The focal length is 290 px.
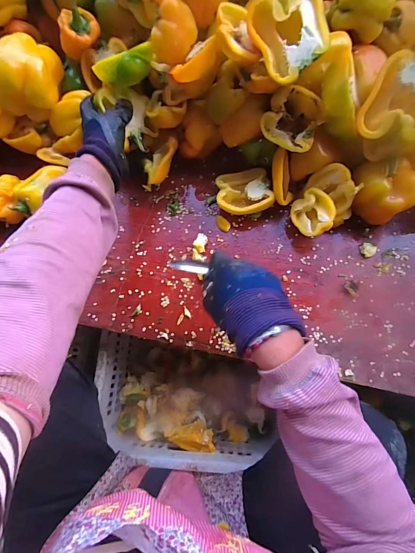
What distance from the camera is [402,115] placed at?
15.33 inches

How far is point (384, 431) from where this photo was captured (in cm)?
32.7

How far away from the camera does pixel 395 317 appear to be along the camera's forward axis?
442 mm

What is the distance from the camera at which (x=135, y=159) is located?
531mm

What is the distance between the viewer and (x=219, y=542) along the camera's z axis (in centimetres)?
26.6

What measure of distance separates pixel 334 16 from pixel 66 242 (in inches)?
19.51

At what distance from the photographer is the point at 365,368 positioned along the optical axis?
421mm

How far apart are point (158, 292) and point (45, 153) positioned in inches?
13.45

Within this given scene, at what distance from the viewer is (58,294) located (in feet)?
0.929

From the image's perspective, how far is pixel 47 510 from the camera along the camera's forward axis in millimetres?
349

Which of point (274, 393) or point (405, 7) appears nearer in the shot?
point (274, 393)

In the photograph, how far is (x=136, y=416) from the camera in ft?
1.905

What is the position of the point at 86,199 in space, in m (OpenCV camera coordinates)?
(-0.150, -0.095, 0.357)

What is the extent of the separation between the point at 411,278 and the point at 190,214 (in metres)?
0.378

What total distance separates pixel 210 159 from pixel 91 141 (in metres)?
0.221

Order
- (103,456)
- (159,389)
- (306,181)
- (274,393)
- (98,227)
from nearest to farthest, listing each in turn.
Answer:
(274,393)
(98,227)
(103,456)
(306,181)
(159,389)

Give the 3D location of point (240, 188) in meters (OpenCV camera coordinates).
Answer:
(0.056, -0.150, 0.497)

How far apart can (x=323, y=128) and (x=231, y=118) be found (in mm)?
142

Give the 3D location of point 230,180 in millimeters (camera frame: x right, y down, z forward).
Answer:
(40, -168, 505)

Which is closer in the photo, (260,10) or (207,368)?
(260,10)

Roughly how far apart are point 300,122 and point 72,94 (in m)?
0.387

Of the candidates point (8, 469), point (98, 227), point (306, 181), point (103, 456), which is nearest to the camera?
point (8, 469)
